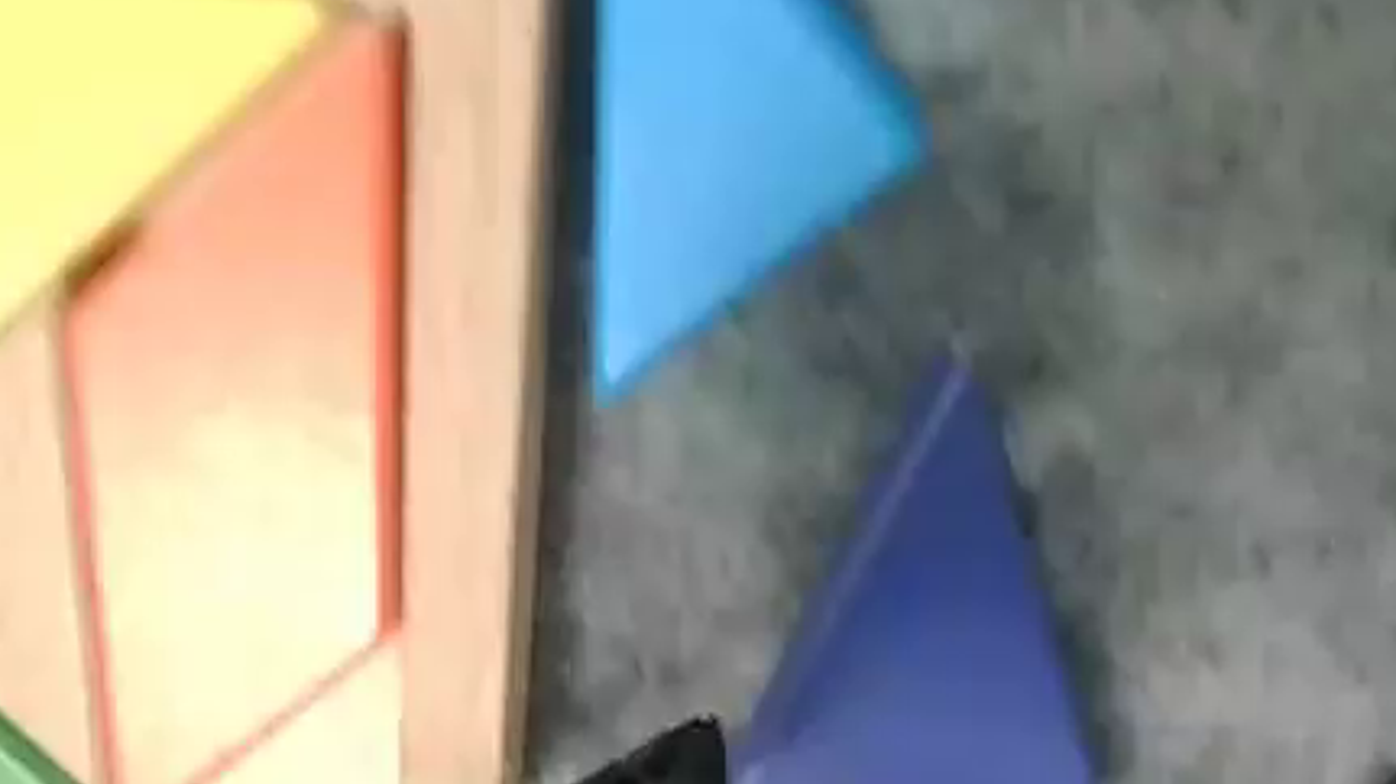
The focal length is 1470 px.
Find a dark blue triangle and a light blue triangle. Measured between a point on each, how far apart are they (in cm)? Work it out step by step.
Dark blue triangle: pixel (915, 685), depth ≈ 12.6 cm
Light blue triangle: pixel (704, 115), depth ≈ 10.8 cm
Offset across the image ≈ 4.7 cm
Depth offset = 12.6 − 10.8 = 1.8 cm
Distance = √(offset across the image² + depth offset²) = √(4.7² + 1.8²) = 5.0 cm
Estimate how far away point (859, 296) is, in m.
0.121
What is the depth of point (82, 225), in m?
0.111
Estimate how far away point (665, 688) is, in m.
0.136
